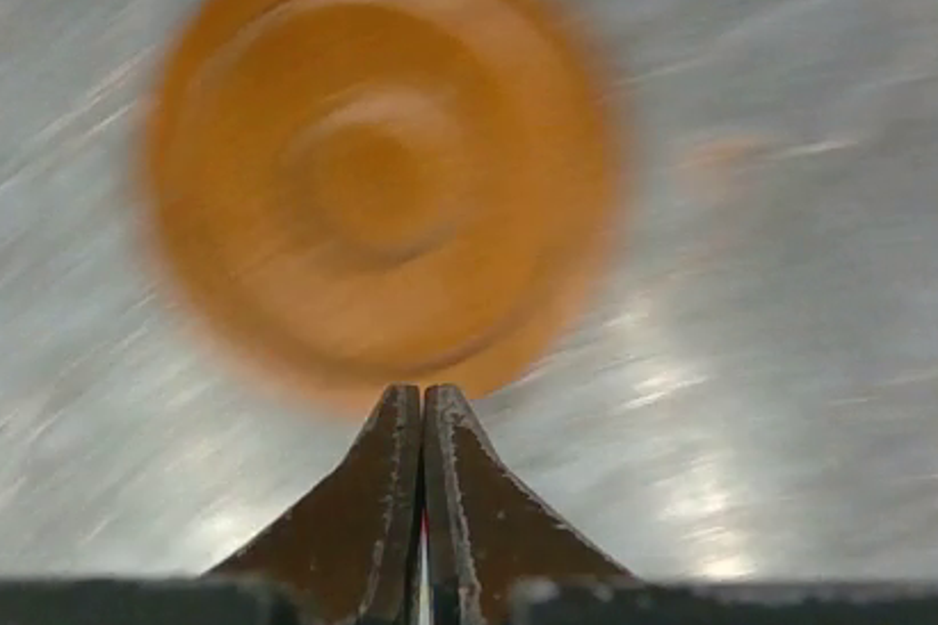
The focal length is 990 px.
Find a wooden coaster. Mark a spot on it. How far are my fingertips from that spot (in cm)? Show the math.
Where the fingertips would meet: at (425, 407), depth ≈ 14.9 cm
Wooden coaster: at (379, 169), depth ≈ 22.3 cm
Ahead = object depth − fingertip depth = 22.3 − 14.9 = 7.4 cm
Right of the fingertips ≈ -1.1 cm
Down from the fingertips ≈ -4.5 cm
Distance = √(ahead² + right² + down²) = √(7.4² + (-1.1)² + (-4.5)²) = 8.7 cm
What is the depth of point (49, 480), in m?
0.240
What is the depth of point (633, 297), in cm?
22.6
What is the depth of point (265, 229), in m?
0.225
